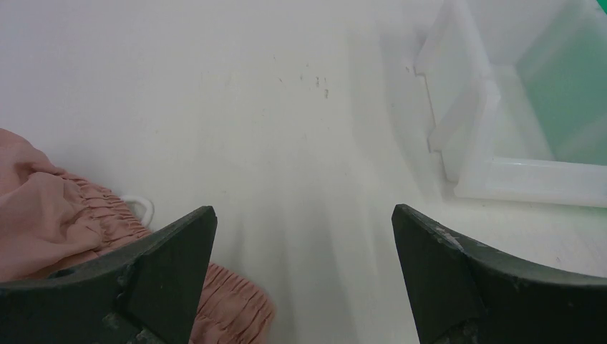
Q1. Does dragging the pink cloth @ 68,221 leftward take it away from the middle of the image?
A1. yes

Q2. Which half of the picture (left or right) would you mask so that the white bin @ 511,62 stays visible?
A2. left

